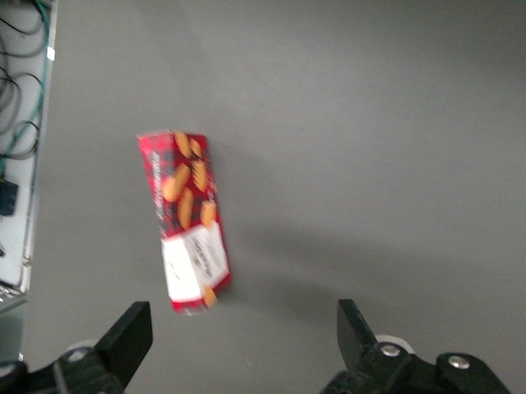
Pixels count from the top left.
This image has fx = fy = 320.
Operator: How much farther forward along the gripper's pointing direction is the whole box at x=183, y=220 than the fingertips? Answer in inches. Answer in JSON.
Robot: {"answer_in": 8.7}
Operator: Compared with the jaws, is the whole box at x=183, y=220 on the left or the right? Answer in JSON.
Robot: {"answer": "left"}
